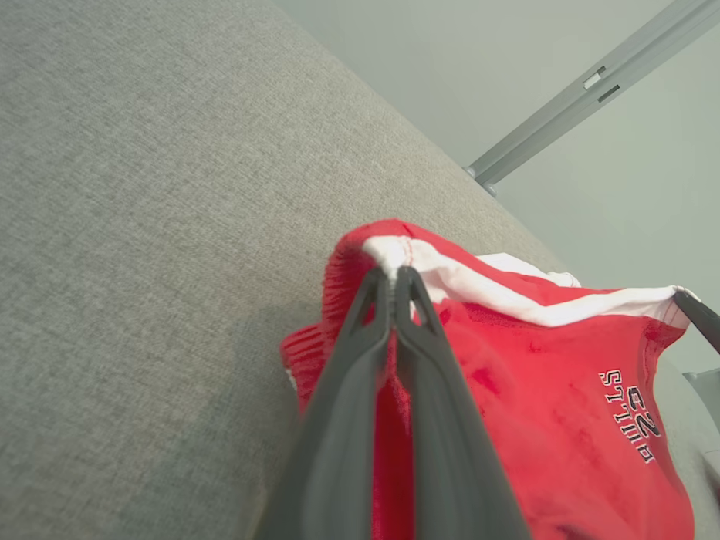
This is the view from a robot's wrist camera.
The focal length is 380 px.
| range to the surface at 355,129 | 240 mm. |
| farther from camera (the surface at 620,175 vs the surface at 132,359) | The surface at 620,175. |
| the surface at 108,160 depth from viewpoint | 132 mm. |
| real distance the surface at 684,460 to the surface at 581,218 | 489 mm. |
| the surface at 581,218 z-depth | 717 mm. |
